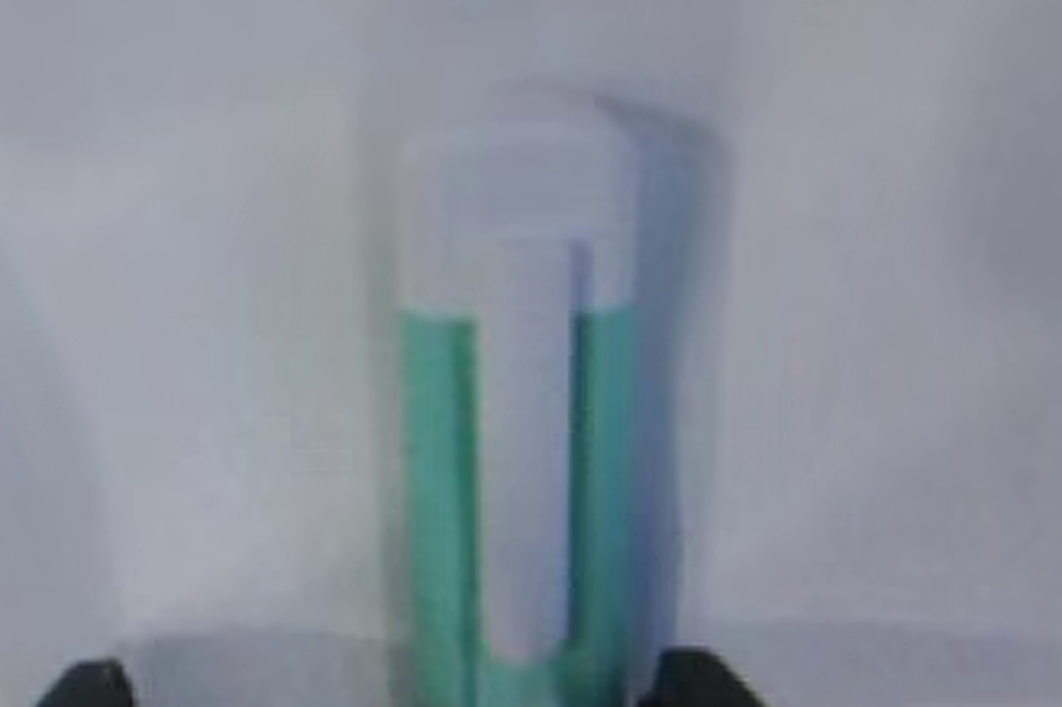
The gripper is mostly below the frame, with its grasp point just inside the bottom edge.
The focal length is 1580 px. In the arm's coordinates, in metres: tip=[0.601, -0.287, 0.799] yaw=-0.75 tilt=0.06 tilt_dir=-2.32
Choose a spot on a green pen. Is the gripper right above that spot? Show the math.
Green pen: pixel (518, 631)
Going straight down, the gripper lands at: (377, 678)
Error right in the picture: about 0.010 m
Error up in the picture: about 0.012 m
Picture right, in the arm's axes = (cos(yaw), sin(yaw)) = (cos(-0.75), sin(-0.75)) = (0.732, -0.682)
Picture up, in the arm's axes = (-sin(yaw), cos(yaw)) = (0.682, 0.732)
Move = error right * picture right + error up * picture up = 0.010 * (0.732, -0.682) + 0.012 * (0.682, 0.732) = (0.016, 0.002) m
New position = tip + move = (0.601, -0.287) + (0.016, 0.002) = (0.617, -0.285) m
Distance to move = sqrt(0.016^2 + 0.002^2) = 0.016 m
Lined up (within 0.02 m)? 0.016 < 0.02, so yes
